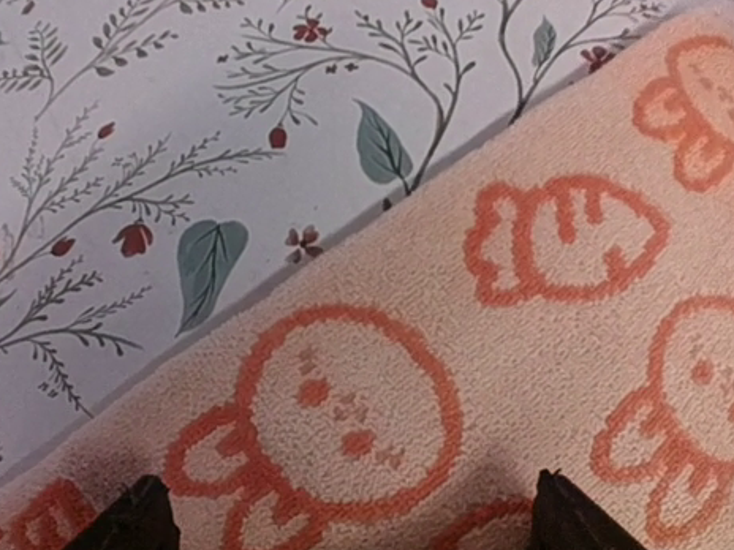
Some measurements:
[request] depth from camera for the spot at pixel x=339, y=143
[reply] 15.6 cm
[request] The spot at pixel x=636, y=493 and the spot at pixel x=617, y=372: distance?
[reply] 3.0 cm
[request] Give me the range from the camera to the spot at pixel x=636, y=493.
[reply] 10.8 cm
